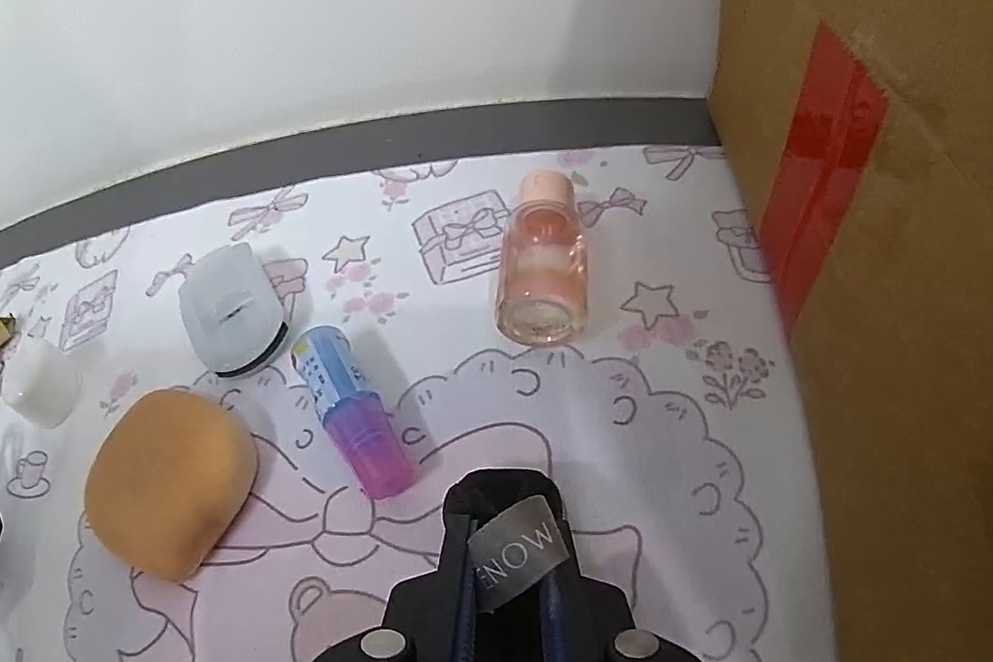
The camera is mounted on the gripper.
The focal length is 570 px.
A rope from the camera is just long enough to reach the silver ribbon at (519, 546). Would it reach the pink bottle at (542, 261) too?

no

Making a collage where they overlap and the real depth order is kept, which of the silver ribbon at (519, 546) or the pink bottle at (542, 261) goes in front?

the silver ribbon

